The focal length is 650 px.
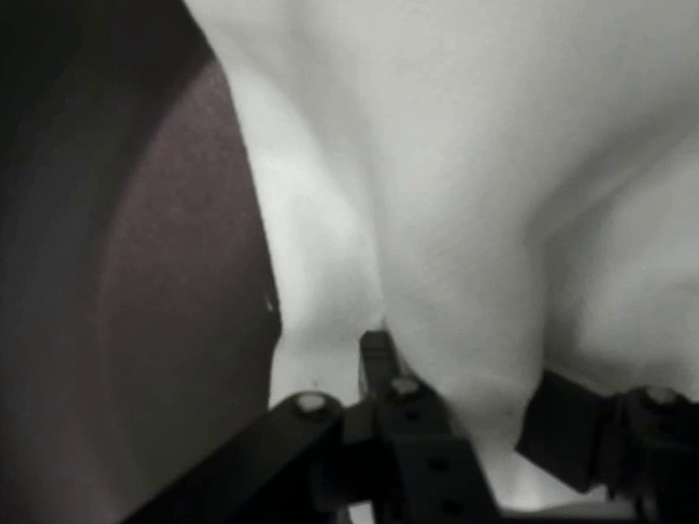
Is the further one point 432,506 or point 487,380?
point 487,380

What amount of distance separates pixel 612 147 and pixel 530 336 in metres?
0.04

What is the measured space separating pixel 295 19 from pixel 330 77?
0.01m

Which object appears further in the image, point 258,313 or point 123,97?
point 258,313

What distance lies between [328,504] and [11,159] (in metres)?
0.10

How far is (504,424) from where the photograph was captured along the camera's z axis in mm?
140

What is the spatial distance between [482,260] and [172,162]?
0.08m

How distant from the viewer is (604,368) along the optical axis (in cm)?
15.2

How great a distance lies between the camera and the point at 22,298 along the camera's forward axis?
0.16m

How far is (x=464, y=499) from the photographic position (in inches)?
3.44

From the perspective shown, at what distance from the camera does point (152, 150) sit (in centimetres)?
15.8

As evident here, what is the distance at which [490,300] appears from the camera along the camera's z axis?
0.432ft

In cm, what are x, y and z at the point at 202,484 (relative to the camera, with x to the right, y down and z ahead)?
(-2.2, 3.4, 9.7)

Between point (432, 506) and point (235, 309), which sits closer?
point (432, 506)

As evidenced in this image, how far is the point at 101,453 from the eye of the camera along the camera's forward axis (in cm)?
18.6

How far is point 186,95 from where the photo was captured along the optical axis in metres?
0.15

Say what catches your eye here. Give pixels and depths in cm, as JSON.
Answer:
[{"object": "towel", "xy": [458, 142], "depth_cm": 12.2}, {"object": "pan floor", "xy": [174, 230], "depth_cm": 16.6}]

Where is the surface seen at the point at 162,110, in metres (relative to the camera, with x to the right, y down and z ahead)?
(-0.044, -0.036, 0.155)
